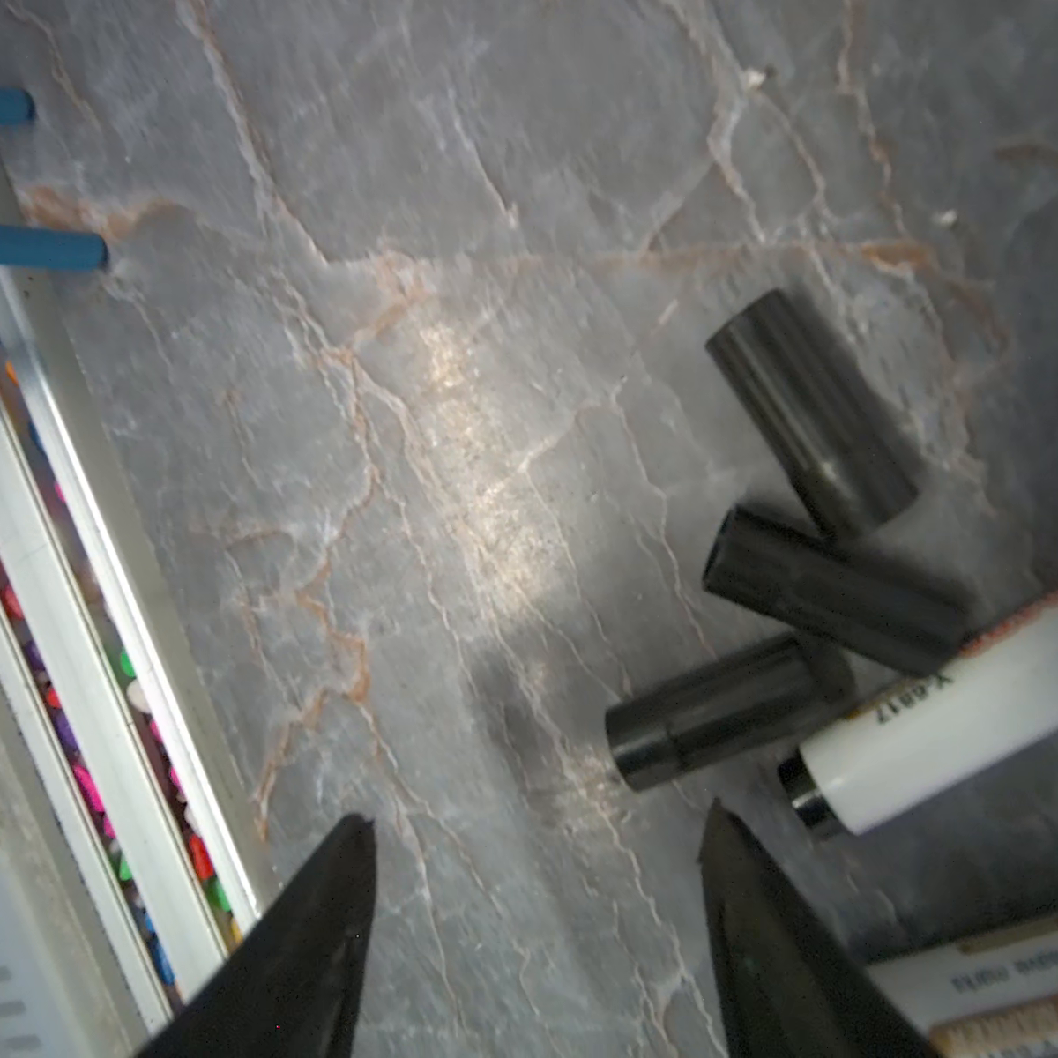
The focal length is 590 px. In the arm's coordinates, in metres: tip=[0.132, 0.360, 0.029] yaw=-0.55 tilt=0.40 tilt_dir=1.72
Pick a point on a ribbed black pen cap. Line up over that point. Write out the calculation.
Ribbed black pen cap: at (771, 350)
Going straight down, the gripper lands at: (563, 779)
Offset right in the picture ≈ 0.031 m
Offset up in the picture ≈ 0.073 m
Picture right, in the arm's axes = (cos(yaw), sin(yaw)) = (cos(-0.55), sin(-0.55)) = (0.853, -0.523)
Picture up, in the arm's axes = (-sin(yaw), cos(yaw)) = (0.523, 0.853)
Move = offset right × picture right + offset up × picture up = 0.031 × (0.853, -0.523) + 0.073 × (0.523, 0.853) = (0.065, 0.046) m
Target = tip + move = (0.132, 0.360) + (0.065, 0.046) = (0.197, 0.406) m
Length of the move = √(0.065² + 0.046²) = 0.080 m
Lined up already (within 0.02 m)? 0.080 ≥ 0.02, so no
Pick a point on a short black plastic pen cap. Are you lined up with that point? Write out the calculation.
Short black plastic pen cap: at (771, 692)
Going straight down, the gripper lands at: (563, 779)
Offset right in the picture ≈ 0.035 m
Offset up in the picture ≈ 0.026 m
Picture right, in the arm's axes = (cos(yaw), sin(yaw)) = (cos(-0.55), sin(-0.55)) = (0.853, -0.523)
Picture up, in the arm's axes = (-sin(yaw), cos(yaw)) = (0.523, 0.853)
Move = offset right × picture right + offset up × picture up = 0.035 × (0.853, -0.523) + 0.026 × (0.523, 0.853) = (0.043, 0.004) m
Target = tip + move = (0.132, 0.360) + (0.043, 0.004) = (0.175, 0.364) m
Length of the move = √(0.043² + 0.004²) = 0.043 m
Lined up (within 0.02 m)? 0.043 ≥ 0.02, so no
